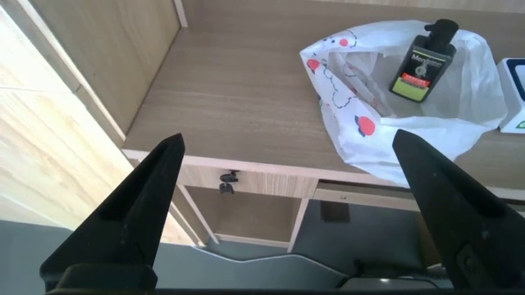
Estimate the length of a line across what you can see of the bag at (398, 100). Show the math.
Actual span ≈ 29.4 cm
Endpoints: (326, 126), (494, 66)
Span in pixels = sqrt((494 - 326)^2 + (126 - 66)^2) = 178 px
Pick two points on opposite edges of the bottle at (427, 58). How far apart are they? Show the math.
Actual span ≈ 6.3 cm
Endpoints: (408, 49), (446, 68)
Span in pixels = sqrt((446 - 408)^2 + (68 - 49)^2) = 42 px
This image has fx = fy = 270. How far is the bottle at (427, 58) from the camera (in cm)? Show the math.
Depth = focal length * actual span / span in pixels = 270 * 6.3 / 42 = 40.5 cm
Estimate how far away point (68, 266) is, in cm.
6.7
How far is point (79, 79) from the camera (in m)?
0.340
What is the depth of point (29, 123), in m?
0.405
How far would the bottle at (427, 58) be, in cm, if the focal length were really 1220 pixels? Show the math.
Depth = focal length * actual span / span in pixels = 1220 * 6.3 / 42 = 183.0 cm
